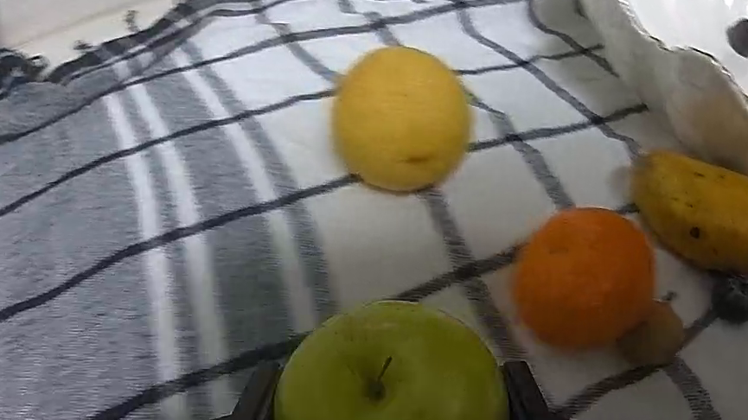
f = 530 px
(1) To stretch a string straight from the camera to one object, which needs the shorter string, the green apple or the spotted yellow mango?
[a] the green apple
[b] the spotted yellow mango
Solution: a
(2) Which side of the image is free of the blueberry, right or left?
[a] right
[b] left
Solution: b
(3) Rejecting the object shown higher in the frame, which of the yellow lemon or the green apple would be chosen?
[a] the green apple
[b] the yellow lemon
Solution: a
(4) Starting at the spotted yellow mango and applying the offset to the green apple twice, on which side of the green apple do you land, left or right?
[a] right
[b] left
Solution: b
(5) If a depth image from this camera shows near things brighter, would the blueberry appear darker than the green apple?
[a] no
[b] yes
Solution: b
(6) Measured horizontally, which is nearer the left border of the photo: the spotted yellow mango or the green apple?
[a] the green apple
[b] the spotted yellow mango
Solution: a
